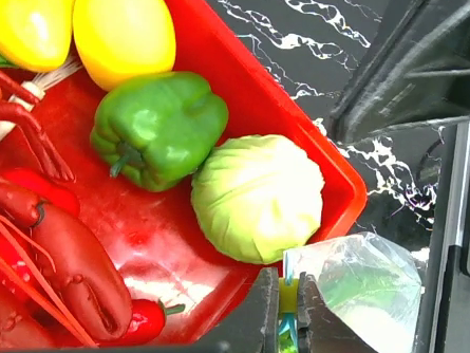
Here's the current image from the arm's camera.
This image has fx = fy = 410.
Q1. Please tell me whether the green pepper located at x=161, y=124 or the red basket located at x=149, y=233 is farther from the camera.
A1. red basket

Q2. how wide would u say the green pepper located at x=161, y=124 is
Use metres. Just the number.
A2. 0.092

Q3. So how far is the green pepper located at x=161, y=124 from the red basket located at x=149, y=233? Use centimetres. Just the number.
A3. 9.3

